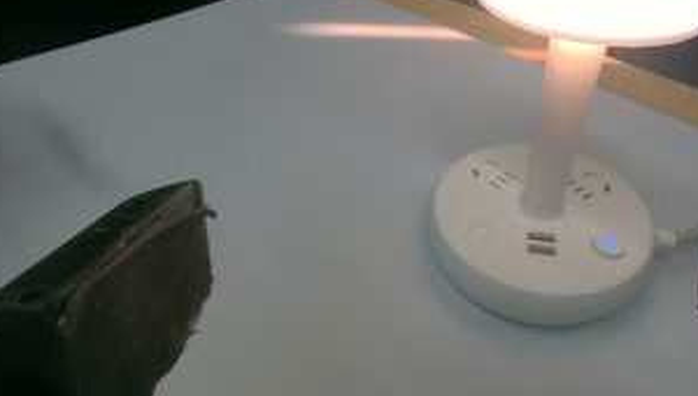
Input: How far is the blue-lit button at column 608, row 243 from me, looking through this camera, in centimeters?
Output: 23.7 cm
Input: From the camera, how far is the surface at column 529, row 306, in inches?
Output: 9.0 in
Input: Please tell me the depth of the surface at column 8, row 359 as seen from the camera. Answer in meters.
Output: 0.060 m
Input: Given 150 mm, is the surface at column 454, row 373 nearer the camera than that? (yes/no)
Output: no
